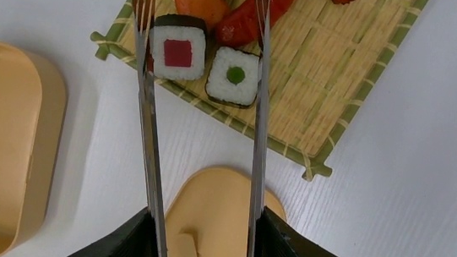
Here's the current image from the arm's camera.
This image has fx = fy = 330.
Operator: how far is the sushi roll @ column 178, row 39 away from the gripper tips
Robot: 15.1 cm
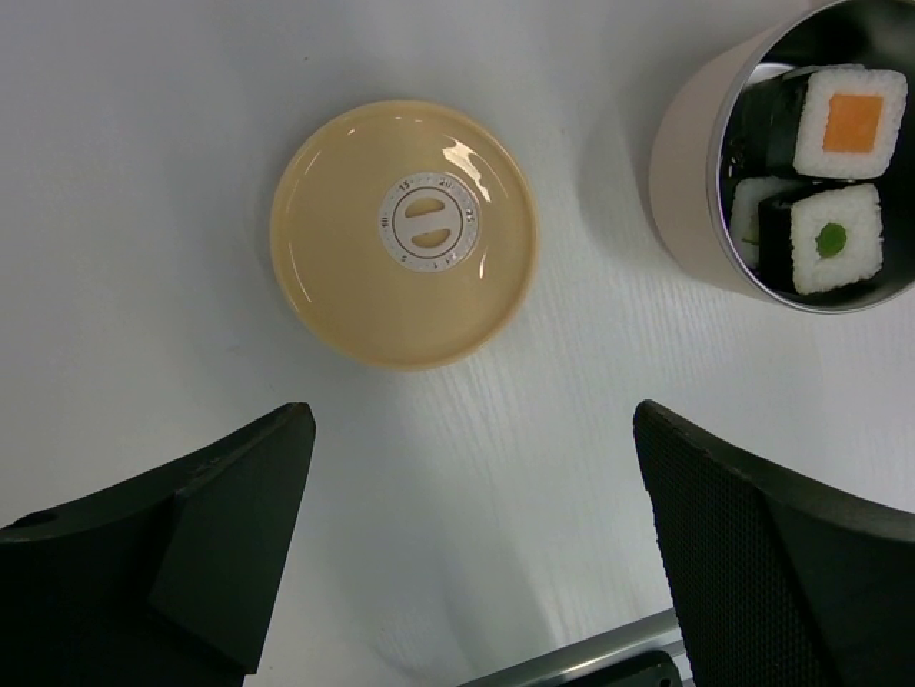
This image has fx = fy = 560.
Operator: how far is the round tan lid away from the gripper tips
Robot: 12.1 cm
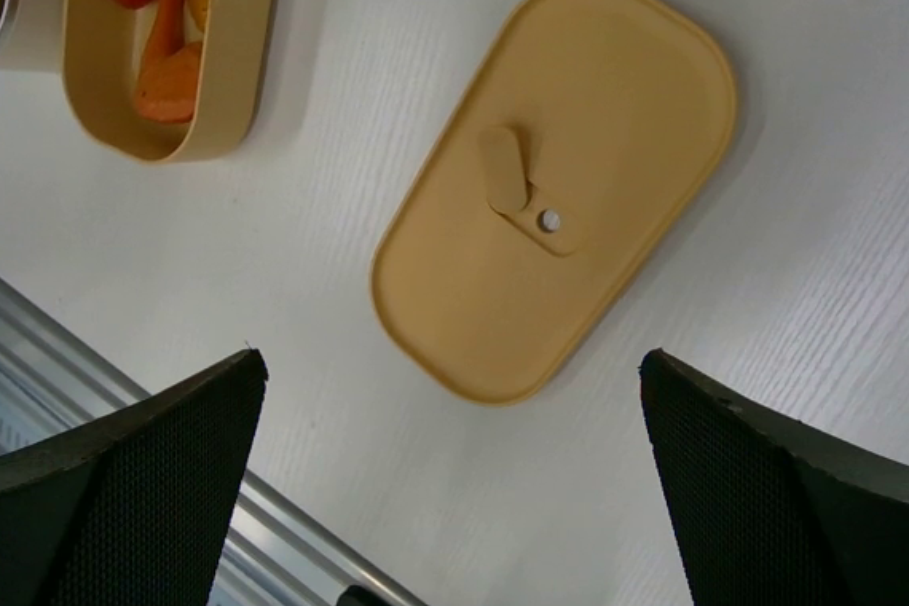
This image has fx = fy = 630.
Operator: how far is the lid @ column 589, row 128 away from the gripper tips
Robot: 14.0 cm
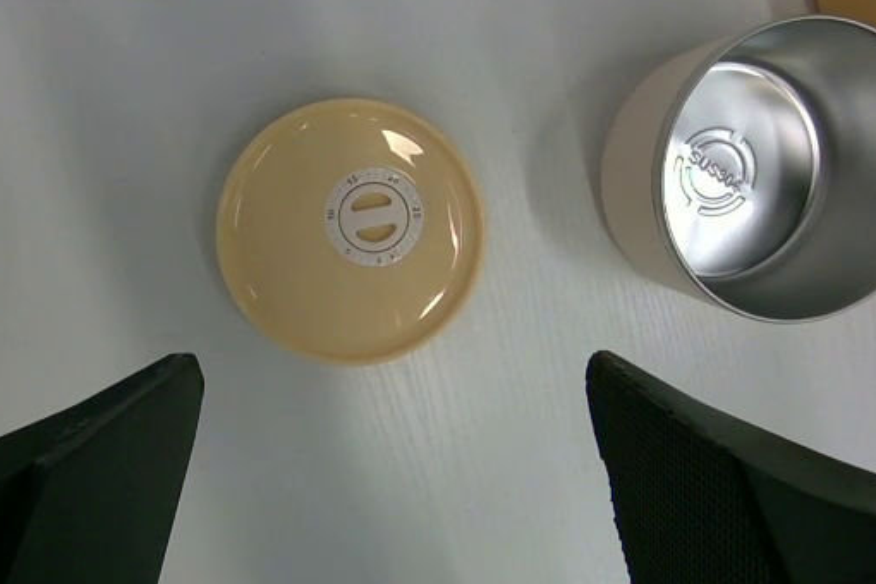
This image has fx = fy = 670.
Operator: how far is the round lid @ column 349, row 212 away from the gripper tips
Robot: 14.6 cm
